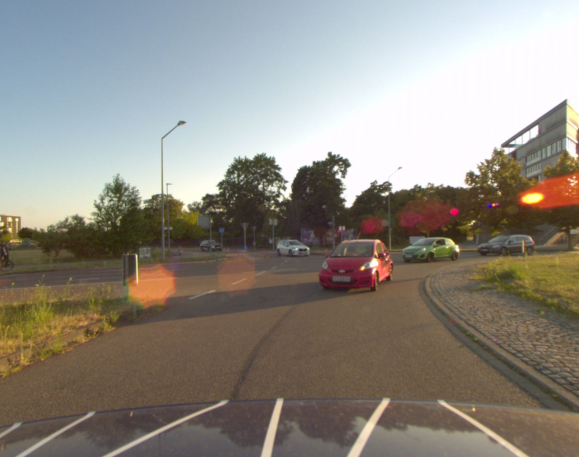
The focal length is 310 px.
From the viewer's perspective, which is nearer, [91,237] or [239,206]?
[91,237]

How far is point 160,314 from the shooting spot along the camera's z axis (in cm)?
711

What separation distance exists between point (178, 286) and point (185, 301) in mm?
3268

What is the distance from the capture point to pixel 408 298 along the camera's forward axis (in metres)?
8.23

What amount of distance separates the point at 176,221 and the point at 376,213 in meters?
48.6

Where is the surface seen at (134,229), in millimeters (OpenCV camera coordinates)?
(-14599, 108, 29023)

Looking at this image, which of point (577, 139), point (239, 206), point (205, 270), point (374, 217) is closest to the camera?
point (205, 270)

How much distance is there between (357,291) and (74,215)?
88.1 feet

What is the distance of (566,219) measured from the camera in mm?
41967

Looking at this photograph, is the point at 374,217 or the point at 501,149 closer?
the point at 501,149

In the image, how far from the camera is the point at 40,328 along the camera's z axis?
513cm

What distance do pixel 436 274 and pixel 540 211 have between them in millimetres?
36528

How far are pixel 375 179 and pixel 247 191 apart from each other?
107ft

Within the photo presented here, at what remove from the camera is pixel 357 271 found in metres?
9.01

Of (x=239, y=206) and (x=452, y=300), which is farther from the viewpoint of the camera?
(x=239, y=206)

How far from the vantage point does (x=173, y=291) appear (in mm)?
10234

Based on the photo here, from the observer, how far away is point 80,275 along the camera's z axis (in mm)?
16695

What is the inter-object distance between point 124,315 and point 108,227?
26600 mm

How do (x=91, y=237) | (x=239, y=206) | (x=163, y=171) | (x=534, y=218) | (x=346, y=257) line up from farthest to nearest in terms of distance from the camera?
(x=239, y=206), (x=534, y=218), (x=91, y=237), (x=163, y=171), (x=346, y=257)

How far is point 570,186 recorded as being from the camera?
1575 inches

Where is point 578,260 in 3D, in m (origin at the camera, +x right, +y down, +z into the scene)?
(13.78, 1.57, 15.38)

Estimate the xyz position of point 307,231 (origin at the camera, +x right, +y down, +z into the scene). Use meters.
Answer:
(2.93, 0.65, 51.80)

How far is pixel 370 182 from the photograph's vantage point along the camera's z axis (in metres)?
77.2
